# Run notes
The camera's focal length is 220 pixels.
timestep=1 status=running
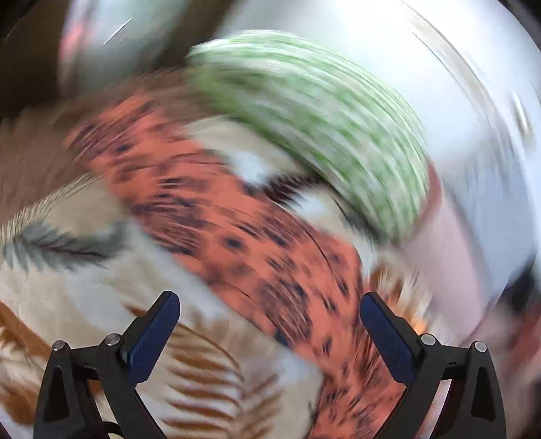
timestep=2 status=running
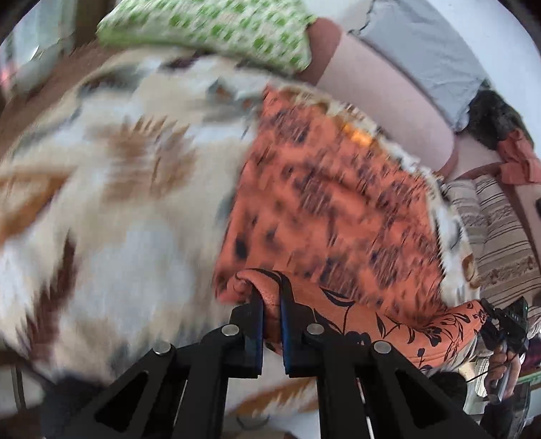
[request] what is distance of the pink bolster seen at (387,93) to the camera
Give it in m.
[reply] 0.562 meters.
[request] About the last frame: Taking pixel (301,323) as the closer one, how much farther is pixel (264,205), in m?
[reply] 0.170 meters.
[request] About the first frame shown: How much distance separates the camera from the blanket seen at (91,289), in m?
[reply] 0.111 meters.
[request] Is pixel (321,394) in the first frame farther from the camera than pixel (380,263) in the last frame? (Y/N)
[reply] N.
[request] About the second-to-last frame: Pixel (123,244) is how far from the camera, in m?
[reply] 0.143 meters.
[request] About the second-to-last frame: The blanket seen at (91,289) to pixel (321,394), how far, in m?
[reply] 0.242 meters.
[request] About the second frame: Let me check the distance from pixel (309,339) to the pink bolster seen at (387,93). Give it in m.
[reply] 0.773 meters.
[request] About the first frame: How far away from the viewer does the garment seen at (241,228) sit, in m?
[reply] 0.221 meters.
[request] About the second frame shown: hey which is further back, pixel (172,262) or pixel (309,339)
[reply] Pixel (172,262).
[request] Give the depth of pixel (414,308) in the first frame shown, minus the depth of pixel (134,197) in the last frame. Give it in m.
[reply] 0.210 meters.
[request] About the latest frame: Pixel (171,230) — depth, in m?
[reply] 0.204 meters.
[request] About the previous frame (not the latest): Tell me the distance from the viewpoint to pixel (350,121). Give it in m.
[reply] 0.309 meters.
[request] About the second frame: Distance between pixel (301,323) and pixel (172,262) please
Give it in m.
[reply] 0.152 meters.
